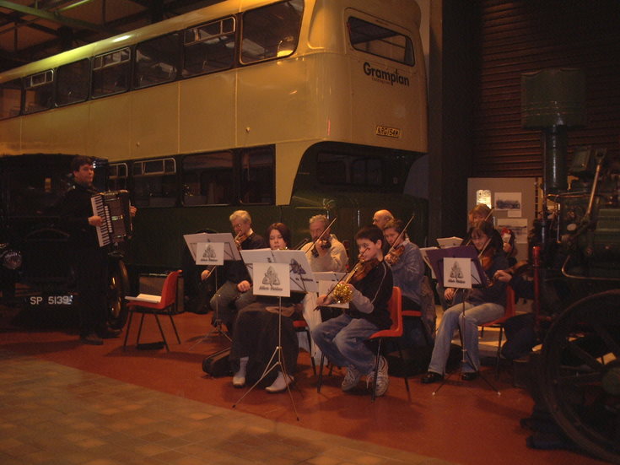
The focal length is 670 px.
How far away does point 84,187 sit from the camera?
8.13m

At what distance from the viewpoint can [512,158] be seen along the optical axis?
35.2 feet

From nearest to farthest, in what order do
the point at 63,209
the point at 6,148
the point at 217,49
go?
the point at 63,209
the point at 217,49
the point at 6,148

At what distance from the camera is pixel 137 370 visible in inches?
265

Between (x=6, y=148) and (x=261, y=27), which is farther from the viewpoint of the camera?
(x=6, y=148)

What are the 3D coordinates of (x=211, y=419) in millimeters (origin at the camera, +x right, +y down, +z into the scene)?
(-735, 1394, 4988)

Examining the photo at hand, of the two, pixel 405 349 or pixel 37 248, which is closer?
pixel 405 349

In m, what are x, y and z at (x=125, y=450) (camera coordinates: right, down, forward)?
(-1.19, 1.40, 4.31)

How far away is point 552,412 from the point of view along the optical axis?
4.03m

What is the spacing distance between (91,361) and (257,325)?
2.18 m

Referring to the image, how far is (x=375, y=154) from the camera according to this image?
375 inches

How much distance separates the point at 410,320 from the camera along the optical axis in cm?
676

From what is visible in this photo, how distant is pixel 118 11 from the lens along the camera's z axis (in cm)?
1708

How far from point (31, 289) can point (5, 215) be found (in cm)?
113

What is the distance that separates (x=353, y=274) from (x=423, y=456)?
187 cm

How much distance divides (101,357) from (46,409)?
211 cm

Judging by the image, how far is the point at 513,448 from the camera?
4.35m

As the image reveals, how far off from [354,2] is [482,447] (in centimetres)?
612

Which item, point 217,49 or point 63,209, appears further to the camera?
point 217,49

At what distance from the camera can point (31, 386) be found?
596cm

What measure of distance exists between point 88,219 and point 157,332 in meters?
1.88

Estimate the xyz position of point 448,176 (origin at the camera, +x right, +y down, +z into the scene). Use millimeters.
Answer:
(2225, -895, 10773)

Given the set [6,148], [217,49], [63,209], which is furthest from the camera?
[6,148]
